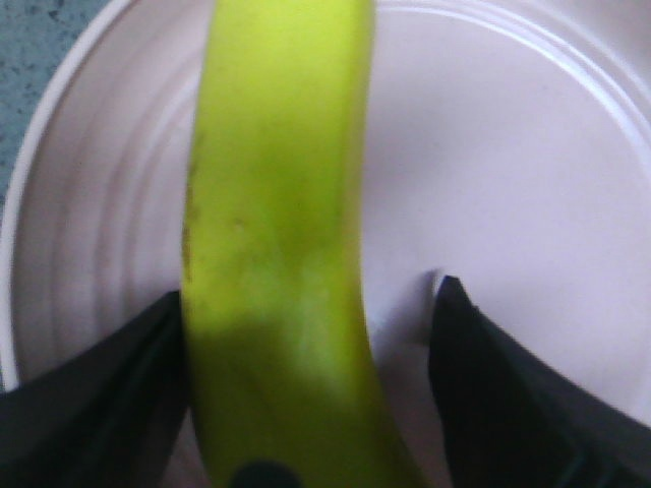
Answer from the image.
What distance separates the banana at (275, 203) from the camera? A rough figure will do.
0.09 m

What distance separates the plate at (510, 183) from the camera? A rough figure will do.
0.15 m

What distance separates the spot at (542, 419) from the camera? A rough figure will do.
0.08 m

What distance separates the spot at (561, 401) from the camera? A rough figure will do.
0.08 m

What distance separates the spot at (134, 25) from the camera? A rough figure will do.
0.11 m

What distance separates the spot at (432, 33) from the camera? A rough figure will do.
0.15 m

